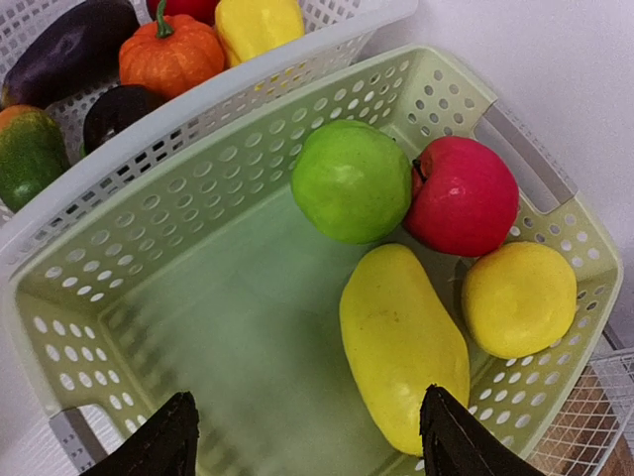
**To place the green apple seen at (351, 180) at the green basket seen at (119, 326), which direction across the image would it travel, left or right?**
left

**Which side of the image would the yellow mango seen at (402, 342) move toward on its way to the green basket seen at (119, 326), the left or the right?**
left

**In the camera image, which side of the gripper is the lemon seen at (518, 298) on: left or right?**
right

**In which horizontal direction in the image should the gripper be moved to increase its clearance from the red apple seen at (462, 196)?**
left

